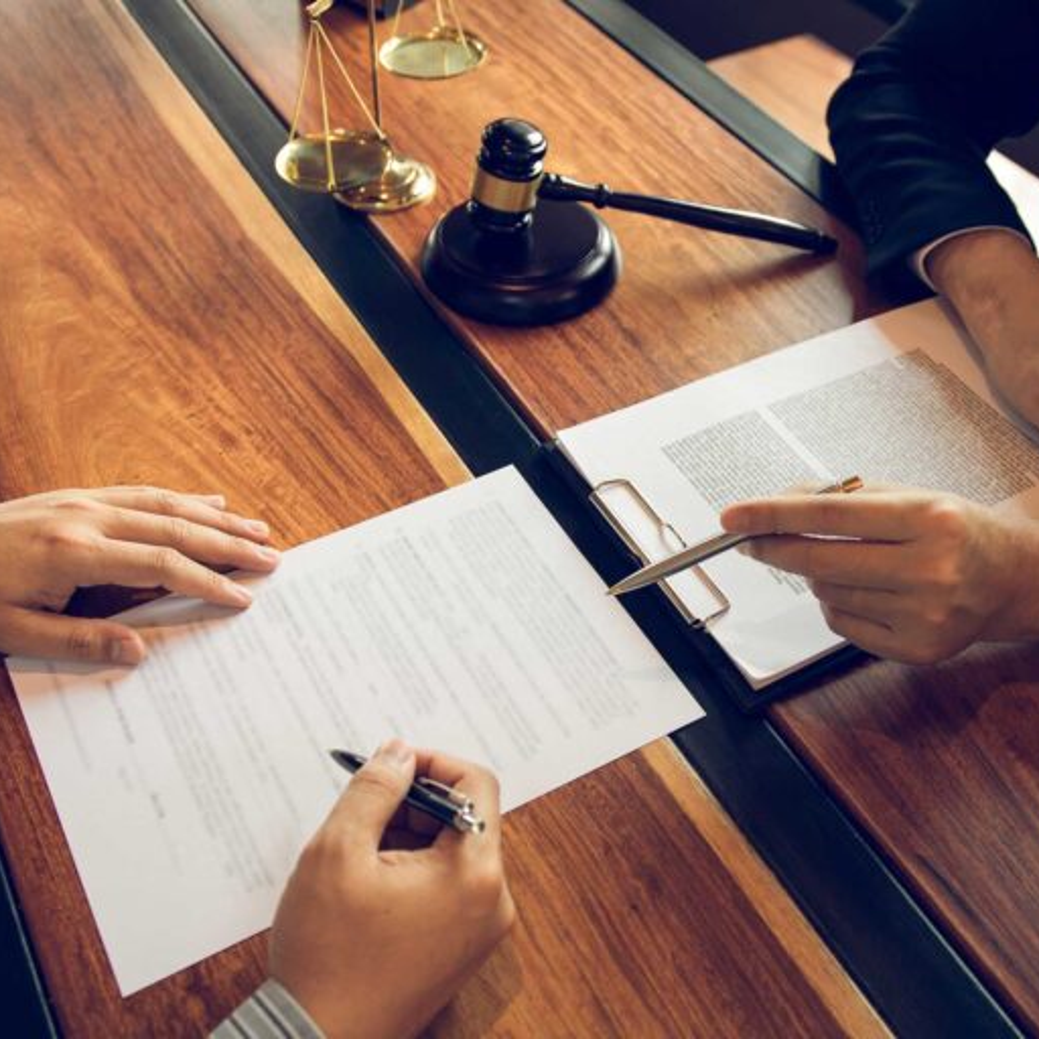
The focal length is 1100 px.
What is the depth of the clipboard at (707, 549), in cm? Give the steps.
Endpoints: (541, 448), (815, 684)
Actual size ~ 25.6 cm
Size in pixels = sqrt((815 - 541)**2 + (684 - 448)**2) = 362 px
Depth = focal length * actual size / size in pixels = 1100 * 25.6 / 362 = 77.8 cm
